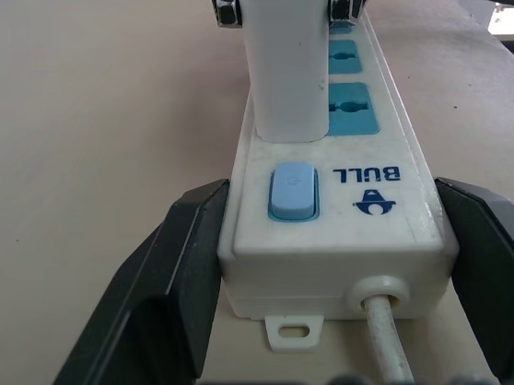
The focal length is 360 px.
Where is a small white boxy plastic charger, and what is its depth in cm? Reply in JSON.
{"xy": [336, 232], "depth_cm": 8.7}
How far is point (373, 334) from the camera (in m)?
0.09
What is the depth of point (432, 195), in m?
0.10
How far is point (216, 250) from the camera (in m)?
0.09
